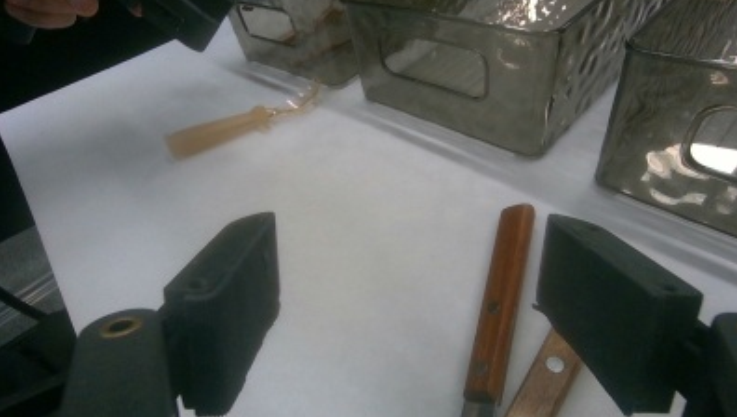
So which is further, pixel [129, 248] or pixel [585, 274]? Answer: Pixel [129, 248]
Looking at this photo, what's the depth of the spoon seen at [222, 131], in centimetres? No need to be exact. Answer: Roughly 32 centimeters
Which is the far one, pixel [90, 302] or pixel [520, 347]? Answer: Pixel [90, 302]
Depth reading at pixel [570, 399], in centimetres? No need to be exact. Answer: Roughly 15 centimeters
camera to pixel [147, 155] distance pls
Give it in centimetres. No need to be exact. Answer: Roughly 32 centimeters
